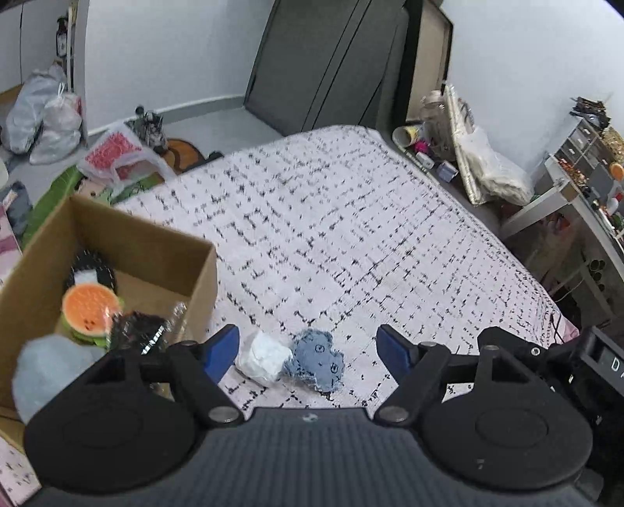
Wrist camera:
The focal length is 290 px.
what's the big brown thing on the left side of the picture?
It's an open cardboard box with a few items inside.
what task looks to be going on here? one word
Packing
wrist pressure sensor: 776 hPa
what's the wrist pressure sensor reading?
The wrist pressure sensor reads 776 hPa.
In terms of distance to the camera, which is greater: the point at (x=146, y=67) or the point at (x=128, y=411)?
The point at (x=146, y=67).
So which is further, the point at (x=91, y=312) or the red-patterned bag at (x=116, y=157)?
The red-patterned bag.
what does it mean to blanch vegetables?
Boil briefly, then chill in ice water
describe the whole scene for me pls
A gripper with blue-tipped fingers is over a bed with a white cover that has dark markings. An open cardboard box with several items in it sits on the left, and a couple of small things lie on the cover. Behind the bed there are plastic bags on the floor, a grey cabinet and a cluttered white desk.
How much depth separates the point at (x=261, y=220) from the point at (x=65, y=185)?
38.9 centimeters.
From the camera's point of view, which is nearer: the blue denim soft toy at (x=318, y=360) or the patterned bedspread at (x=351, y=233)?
The blue denim soft toy.
